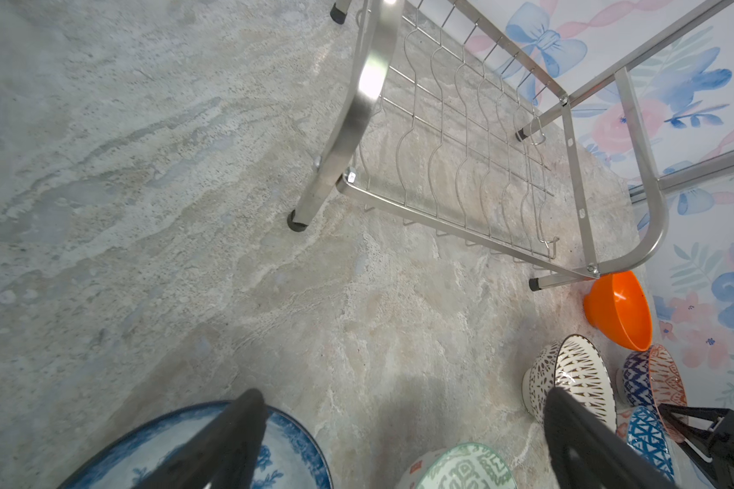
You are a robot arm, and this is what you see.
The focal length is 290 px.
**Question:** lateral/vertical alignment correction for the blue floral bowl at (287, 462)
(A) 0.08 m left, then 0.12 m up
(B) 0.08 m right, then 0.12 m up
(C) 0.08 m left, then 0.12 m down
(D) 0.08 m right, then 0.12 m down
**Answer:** (C) 0.08 m left, then 0.12 m down

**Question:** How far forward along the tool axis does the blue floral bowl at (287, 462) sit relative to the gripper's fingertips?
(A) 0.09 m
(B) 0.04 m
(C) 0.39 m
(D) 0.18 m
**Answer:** (B) 0.04 m

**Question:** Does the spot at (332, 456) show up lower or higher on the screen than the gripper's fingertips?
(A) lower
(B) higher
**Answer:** (A) lower

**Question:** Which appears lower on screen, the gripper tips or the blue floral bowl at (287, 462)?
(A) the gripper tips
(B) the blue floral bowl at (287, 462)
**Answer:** (B) the blue floral bowl at (287, 462)

